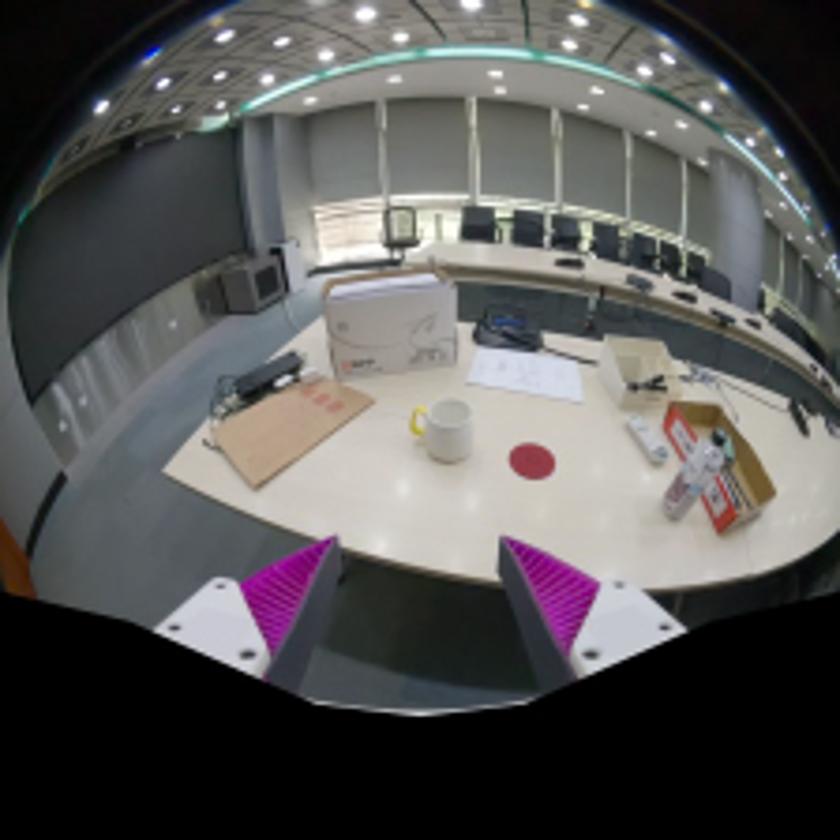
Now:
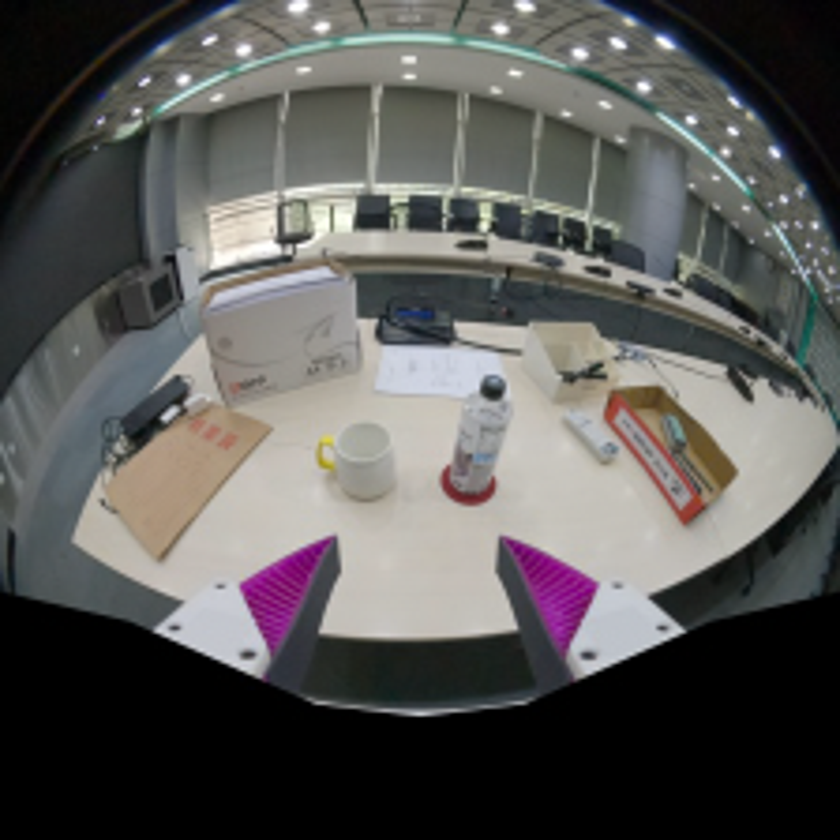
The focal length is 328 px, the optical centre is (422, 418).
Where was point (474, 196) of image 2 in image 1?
[575, 215]
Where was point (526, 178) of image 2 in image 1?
[623, 198]
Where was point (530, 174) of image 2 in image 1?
[626, 194]
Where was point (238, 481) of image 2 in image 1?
[340, 437]
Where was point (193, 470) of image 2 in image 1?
[301, 425]
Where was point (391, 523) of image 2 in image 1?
[462, 482]
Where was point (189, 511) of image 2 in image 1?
[293, 454]
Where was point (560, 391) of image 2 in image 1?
[625, 399]
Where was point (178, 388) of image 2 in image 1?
[292, 361]
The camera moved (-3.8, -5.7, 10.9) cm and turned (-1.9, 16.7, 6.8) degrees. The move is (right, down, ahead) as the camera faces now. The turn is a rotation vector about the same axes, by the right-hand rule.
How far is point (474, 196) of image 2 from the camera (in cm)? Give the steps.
Same point in image 1: (575, 215)
Lens distortion: too large to triangulate
Depth ≈ 441.1 cm
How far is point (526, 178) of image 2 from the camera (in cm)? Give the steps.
Same point in image 1: (623, 198)
Lens distortion: too large to triangulate
Depth ≈ 422.8 cm
